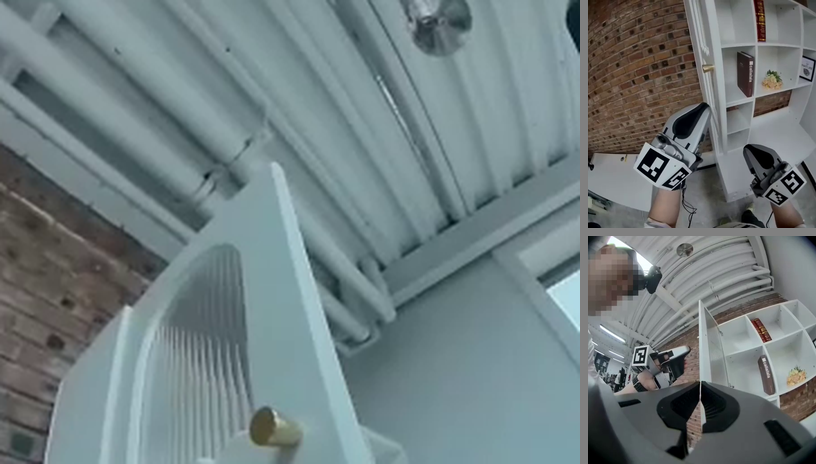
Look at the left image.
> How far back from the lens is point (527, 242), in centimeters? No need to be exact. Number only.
147
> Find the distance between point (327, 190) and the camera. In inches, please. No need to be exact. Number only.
60
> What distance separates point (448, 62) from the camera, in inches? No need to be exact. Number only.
51
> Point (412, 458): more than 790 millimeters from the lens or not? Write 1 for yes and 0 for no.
1
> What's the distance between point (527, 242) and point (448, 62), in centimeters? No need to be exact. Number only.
93
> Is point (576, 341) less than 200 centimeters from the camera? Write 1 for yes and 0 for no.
1
